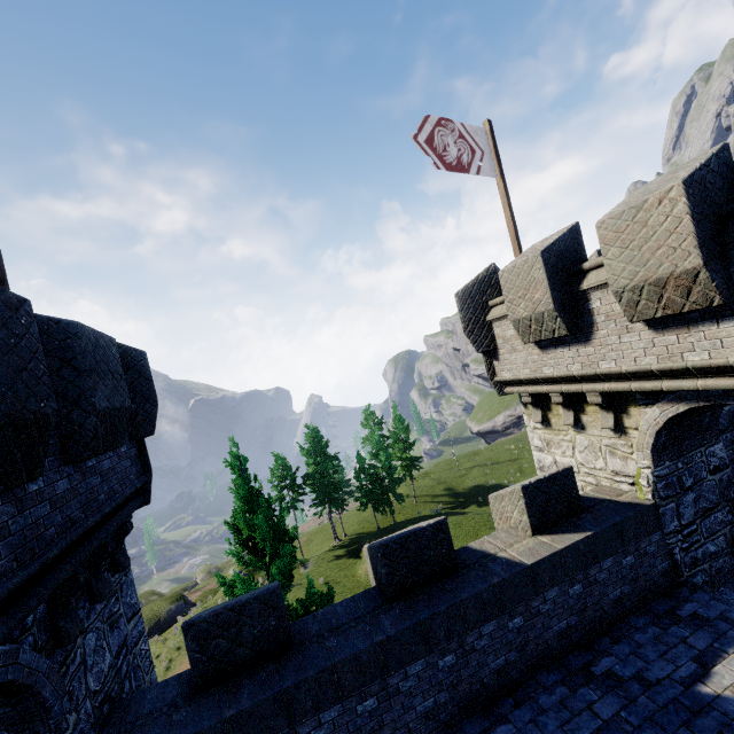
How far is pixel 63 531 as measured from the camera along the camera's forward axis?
4301mm

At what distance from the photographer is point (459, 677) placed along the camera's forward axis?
223 inches

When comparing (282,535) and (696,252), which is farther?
(282,535)

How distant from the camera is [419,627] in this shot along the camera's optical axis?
5.52 m

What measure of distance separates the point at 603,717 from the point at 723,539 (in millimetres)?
4956

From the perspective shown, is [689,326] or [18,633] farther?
[689,326]

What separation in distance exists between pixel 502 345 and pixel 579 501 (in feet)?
13.6

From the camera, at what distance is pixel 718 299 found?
5.07 m

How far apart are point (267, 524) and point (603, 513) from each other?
8.96m

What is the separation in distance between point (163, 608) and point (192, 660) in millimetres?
40095

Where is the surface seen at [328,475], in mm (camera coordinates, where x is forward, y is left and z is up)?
(41281, 4322, -12191)

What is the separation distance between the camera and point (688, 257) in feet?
16.7

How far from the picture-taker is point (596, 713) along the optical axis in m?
5.25

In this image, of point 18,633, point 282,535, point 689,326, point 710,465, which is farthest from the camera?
point 282,535

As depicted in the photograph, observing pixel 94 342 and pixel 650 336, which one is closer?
pixel 94 342

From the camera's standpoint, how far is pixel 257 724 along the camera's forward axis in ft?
15.6

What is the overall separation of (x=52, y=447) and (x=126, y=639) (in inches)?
161

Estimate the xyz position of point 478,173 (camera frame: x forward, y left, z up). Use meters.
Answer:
(9.52, -2.90, 5.01)

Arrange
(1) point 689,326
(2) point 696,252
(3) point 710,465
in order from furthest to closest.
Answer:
1. (3) point 710,465
2. (1) point 689,326
3. (2) point 696,252

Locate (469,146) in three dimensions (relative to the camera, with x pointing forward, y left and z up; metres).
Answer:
(9.47, -2.65, 5.70)

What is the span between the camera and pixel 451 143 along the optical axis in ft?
29.9

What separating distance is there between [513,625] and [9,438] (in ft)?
23.4

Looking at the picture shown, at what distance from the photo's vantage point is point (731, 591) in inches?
288
